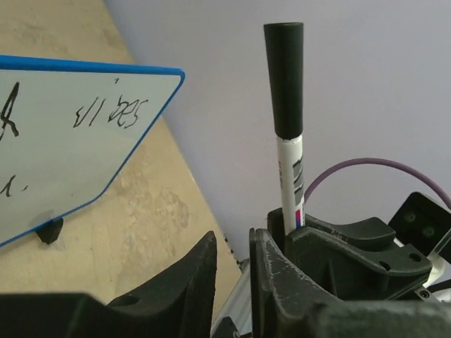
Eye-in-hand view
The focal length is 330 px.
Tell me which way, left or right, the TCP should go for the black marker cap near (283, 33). right
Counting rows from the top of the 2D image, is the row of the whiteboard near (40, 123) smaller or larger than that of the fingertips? smaller
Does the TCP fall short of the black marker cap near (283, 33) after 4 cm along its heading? no
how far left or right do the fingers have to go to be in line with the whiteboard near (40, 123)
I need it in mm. left 135 mm
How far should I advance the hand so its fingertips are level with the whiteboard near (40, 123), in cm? 9.2 cm
